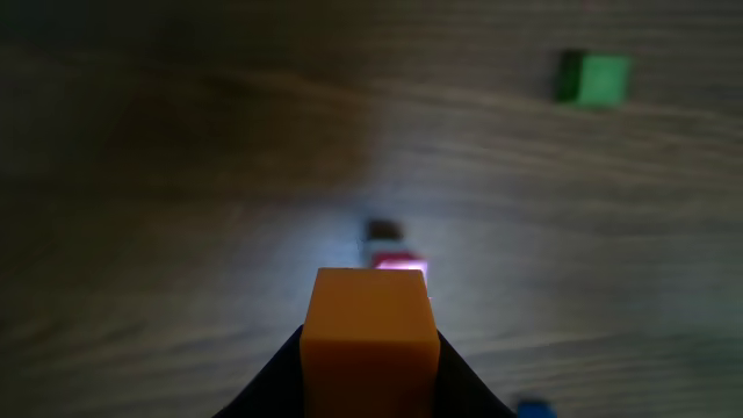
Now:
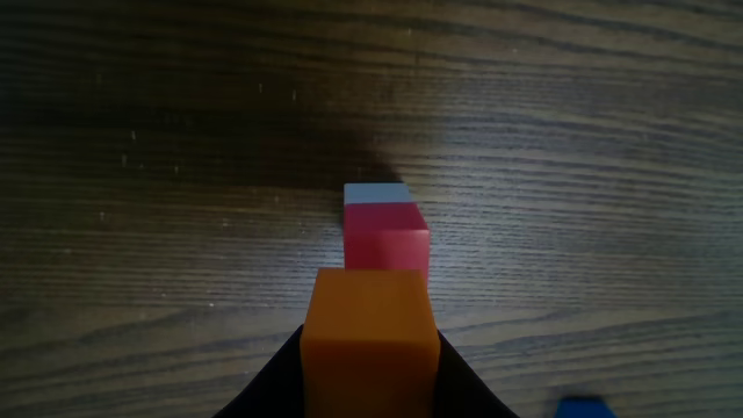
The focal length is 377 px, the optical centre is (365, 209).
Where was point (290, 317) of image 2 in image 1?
hidden
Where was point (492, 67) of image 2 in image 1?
[457, 169]
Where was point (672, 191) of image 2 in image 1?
[576, 247]
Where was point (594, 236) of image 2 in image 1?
[529, 277]
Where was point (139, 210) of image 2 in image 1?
[228, 252]
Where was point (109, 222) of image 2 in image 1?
[206, 259]
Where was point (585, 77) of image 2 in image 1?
[514, 176]
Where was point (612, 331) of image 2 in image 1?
[548, 348]
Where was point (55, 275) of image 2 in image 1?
[161, 296]
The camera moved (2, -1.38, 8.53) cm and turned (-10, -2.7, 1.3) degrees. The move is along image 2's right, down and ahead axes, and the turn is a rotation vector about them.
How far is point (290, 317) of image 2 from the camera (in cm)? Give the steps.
In image 1: hidden, so can't triangulate
Estimated depth ≈ 17.9 cm
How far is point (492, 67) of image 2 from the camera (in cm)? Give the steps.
In image 1: (457, 169)
Lens distortion: small
With the camera's turn undone = (457, 169) rotated by (10, 2.7, -1.3) degrees = (478, 97)
Disparity in y = 97 - 67 = 30 px
Pixels from centre = 97 - 209 = -112 px
Depth = (focal length · move down - pixels from centre · move ahead) / disparity = (377 · (-1.38) - (-112) · 8.53) / 30 = (-520.26 - (-955.36)) / 30 = 435.1 / 30 = 14.5 cm
